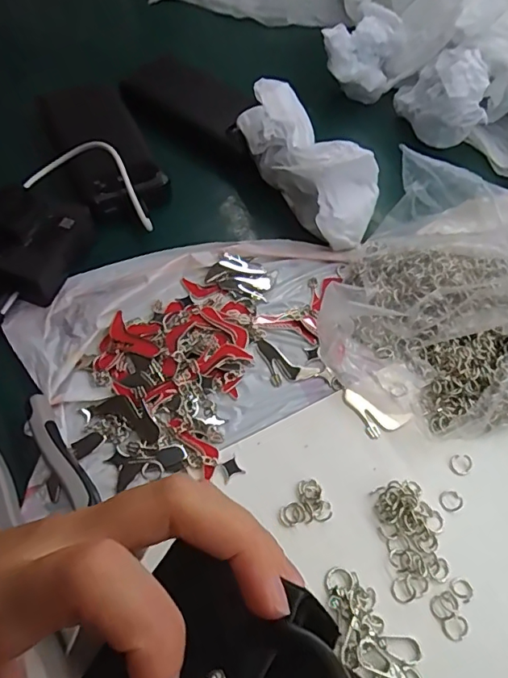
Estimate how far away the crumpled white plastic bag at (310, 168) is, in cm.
40.1
